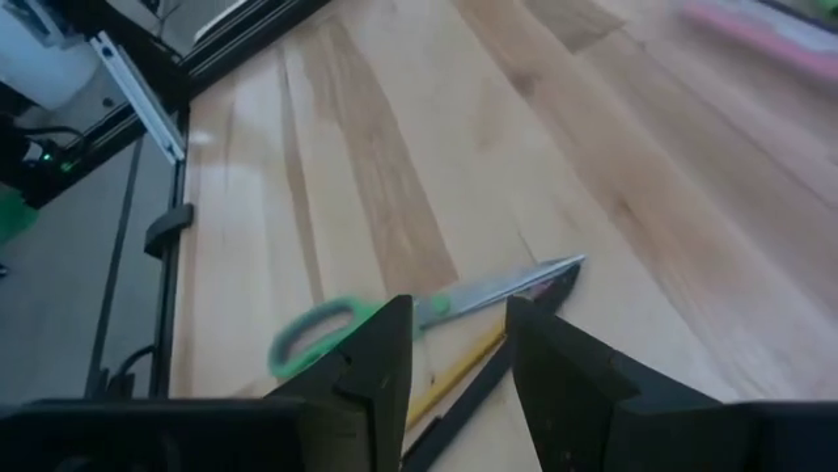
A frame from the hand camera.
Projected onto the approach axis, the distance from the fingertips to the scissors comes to 118 millimetres.
